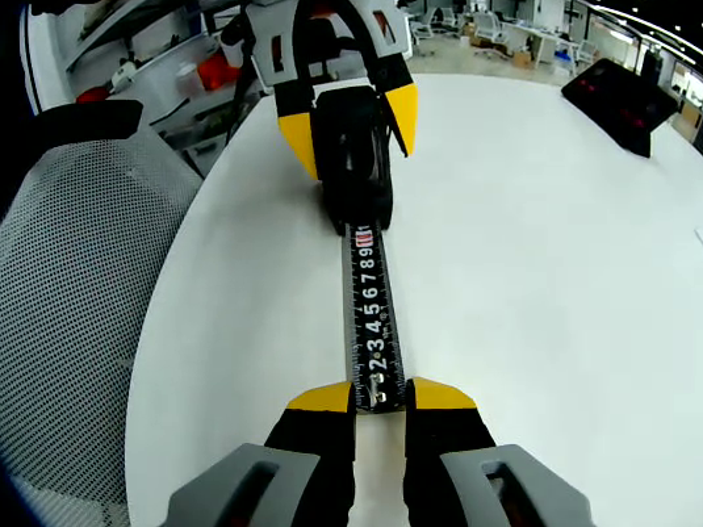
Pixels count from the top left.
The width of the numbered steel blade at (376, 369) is 0.9 inches.
